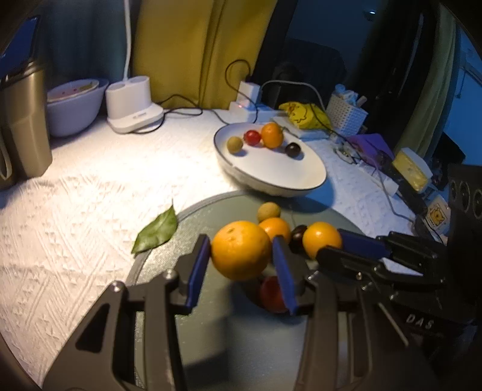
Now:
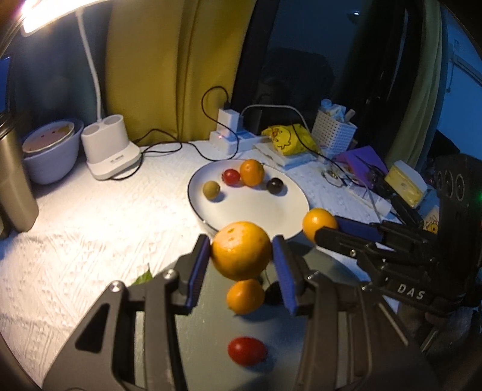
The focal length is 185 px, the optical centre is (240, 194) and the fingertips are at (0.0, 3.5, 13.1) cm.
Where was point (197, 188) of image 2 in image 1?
[222, 140]
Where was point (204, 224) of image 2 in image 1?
[232, 168]
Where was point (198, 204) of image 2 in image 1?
[223, 153]
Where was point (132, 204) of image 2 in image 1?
[155, 152]
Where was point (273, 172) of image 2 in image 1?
[291, 138]
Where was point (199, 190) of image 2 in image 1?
[224, 143]
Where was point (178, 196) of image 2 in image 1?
[201, 150]
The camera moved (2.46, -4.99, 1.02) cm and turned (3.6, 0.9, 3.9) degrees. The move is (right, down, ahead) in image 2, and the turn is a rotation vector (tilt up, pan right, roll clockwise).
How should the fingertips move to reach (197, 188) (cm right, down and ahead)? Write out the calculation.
Same point in image 1: (222, 140)
Lens distortion: small
Corrected for the turn = (222, 140) rotated by (-3.6, -0.9, -3.9) degrees = (216, 154)
Disparity in y = 154 − 188 = -34 px
Pixels from centre = 154 − 194 = -40 px
Depth = (focal length × move down − pixels from centre × move ahead) / disparity = (185 × (-4.99) − (-40) × 1.02) / (-34) = (-923.15 − (-40.8)) / (-34) = -882.35 / (-34) = 26.0 cm
Right of the camera = (x − centre x) × depth / focal length = (197 − 240) × 26.0 / 185 = -6.0 cm
Down from the camera = (y − centre y) × depth / focal length = (188 − 194) × 26.0 / 185 = -0.8 cm
From the fingertips = (right, down, depth) − fingertips = (-6.0, -0.8, 26.0) − (0.0, 3.5, 13.1) = (-6.0, -4.3, 12.9) cm
Between the fingers? no
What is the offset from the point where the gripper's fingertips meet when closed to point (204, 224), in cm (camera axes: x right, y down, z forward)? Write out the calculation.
Same point in image 1: (232, 168)
Lens distortion: small
Corrected for the turn = (232, 168) rotated by (-3.6, -0.9, -3.9) degrees = (228, 180)
Disparity in y = 180 − 224 = -44 px
Pixels from centre = 180 − 194 = -14 px
Depth = (focal length × move down − pixels from centre × move ahead) / disparity = (185 × (-4.99) − (-14) × 1.02) / (-44) = (-923.15 − (-14.28)) / (-44) = -908.87 / (-44) = 20.7 cm
Right of the camera = (x − centre x) × depth / focal length = (204 − 240) × 20.7 / 185 = -4.0 cm
Down from the camera = (y − centre y) × depth / focal length = (224 − 194) × 20.7 / 185 = 3.4 cm
From the fingertips = (right, down, depth) − fingertips = (-4.0, 3.4, 20.7) − (0.0, 3.5, 13.1) = (-4.0, -0.1, 7.6) cm
Between the fingers? no
